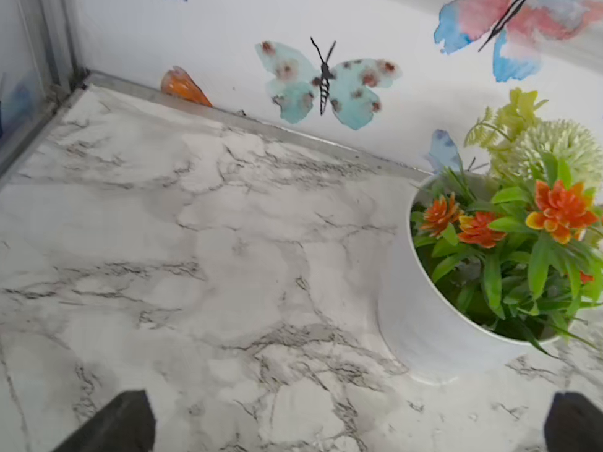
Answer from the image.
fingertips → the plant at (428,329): 7 inches
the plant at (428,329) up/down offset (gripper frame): down: 5 inches
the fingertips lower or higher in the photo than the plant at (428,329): lower
